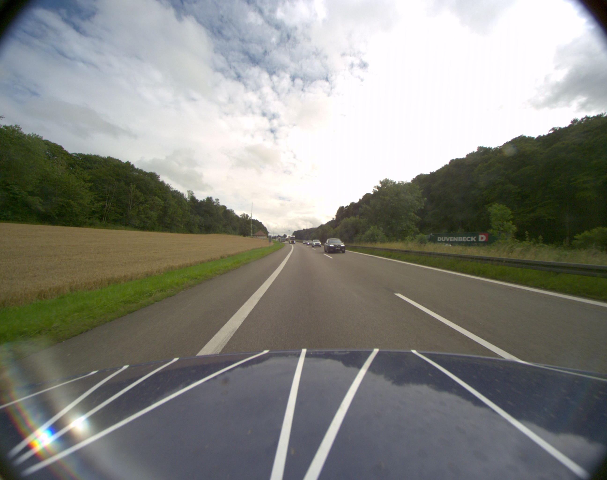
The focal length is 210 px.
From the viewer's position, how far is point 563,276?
6.00 m

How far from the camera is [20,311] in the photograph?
7.37 meters

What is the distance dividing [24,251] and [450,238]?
58.6m

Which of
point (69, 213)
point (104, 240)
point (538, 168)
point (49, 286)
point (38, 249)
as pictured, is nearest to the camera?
point (49, 286)

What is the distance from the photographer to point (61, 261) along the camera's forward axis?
48.3 feet

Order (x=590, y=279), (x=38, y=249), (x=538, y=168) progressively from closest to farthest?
1. (x=590, y=279)
2. (x=38, y=249)
3. (x=538, y=168)

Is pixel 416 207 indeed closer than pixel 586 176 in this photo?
Yes

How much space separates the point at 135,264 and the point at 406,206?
109 feet

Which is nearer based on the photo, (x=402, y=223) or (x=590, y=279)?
(x=590, y=279)

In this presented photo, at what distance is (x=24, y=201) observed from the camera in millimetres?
45662

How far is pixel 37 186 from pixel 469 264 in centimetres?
8231

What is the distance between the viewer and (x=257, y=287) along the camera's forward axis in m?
7.98

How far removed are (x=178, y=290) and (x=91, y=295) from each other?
5.71 meters

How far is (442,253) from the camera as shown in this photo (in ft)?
42.0

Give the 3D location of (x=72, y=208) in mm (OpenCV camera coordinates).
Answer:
(-57937, -8434, 53236)

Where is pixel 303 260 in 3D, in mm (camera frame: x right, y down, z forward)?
(-82, 1426, 17108)

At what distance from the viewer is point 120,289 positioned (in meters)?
10.2

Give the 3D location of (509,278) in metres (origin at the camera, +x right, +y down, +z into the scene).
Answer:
(7.00, 1.23, 7.28)

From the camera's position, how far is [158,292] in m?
6.57

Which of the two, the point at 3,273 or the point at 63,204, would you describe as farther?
the point at 63,204

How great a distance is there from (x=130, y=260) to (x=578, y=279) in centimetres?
2495

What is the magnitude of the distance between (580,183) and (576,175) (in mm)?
2558

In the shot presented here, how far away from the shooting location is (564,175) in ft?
155
